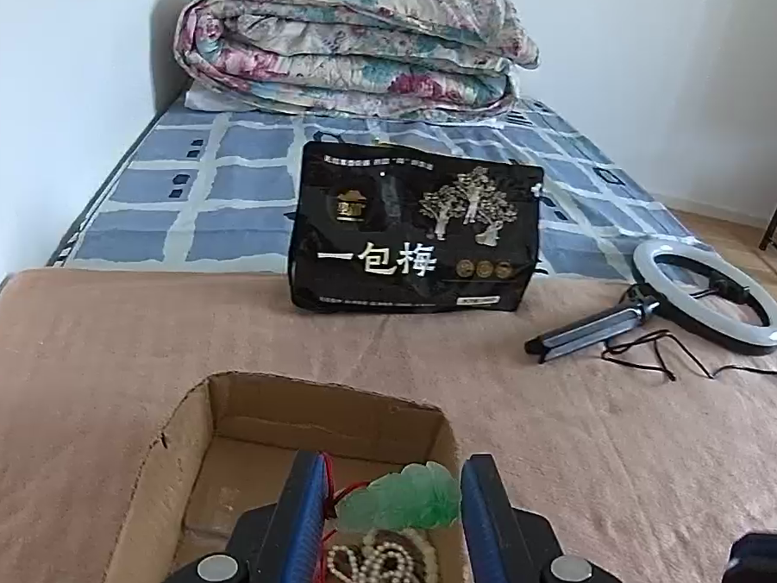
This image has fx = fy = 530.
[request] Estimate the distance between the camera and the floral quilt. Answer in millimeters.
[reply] 888
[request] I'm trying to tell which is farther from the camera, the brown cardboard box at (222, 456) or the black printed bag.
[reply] black printed bag
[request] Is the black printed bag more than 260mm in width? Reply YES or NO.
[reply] NO
